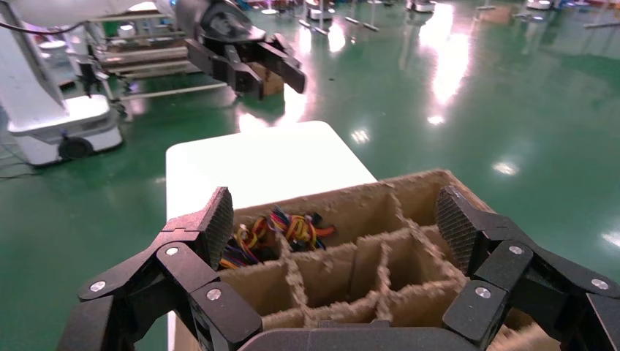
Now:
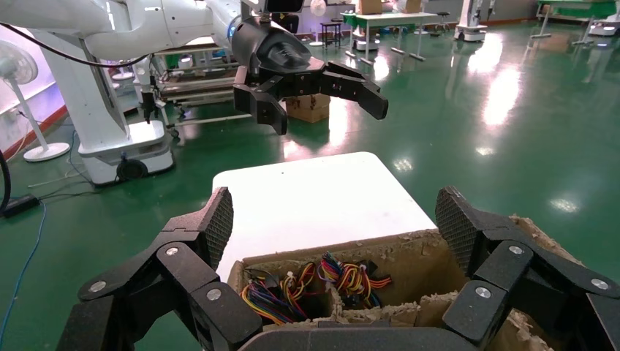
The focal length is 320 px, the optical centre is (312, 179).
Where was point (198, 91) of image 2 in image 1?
[143, 62]
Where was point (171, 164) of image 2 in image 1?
[120, 141]
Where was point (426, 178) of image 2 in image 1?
[379, 145]
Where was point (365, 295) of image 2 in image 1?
[311, 241]
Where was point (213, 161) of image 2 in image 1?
[165, 136]
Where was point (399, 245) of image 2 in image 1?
[340, 198]
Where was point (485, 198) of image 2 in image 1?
[432, 163]
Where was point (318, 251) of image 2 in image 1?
[268, 207]
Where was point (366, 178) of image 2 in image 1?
[319, 145]
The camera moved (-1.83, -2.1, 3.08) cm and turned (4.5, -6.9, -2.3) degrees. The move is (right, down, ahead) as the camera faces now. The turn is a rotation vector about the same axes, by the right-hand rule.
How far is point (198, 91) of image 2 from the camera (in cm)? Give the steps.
Match in image 1: (143, 62)
Lens distortion: small
Corrected for the turn = (143, 62) rotated by (-4.5, 6.9, 2.3) degrees = (197, 90)
Disparity in x = 197 - 198 = -1 px, too small to triangulate
Depth ≈ 252.1 cm
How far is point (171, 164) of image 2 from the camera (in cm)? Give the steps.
Match in image 1: (120, 141)
Lens distortion: small
Corrected for the turn = (120, 141) rotated by (-4.5, 6.9, 2.3) degrees = (171, 161)
Disparity in y = 161 - 164 = -3 px, too small to triangulate
Depth ≈ 205.9 cm
